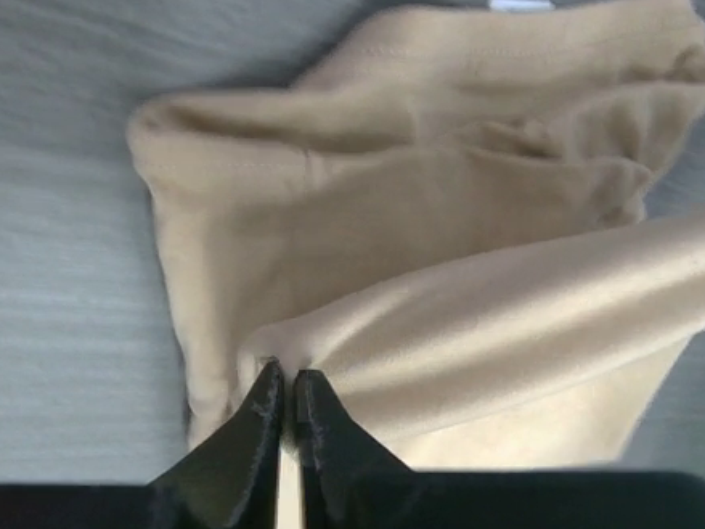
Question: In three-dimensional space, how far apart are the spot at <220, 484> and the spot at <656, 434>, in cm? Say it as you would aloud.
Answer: Forty-four centimetres

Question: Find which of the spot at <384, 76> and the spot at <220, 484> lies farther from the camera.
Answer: The spot at <384, 76>

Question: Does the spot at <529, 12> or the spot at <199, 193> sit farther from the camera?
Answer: The spot at <529, 12>

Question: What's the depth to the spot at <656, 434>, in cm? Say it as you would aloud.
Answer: Forty-four centimetres

